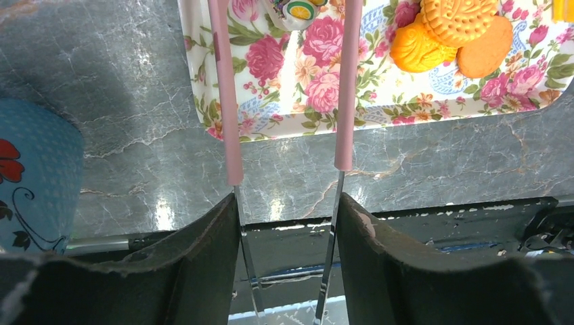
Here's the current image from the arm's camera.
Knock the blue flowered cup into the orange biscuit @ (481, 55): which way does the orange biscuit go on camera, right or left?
right
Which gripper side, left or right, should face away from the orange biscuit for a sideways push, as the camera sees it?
left
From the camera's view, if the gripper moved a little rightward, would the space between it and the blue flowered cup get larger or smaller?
larger
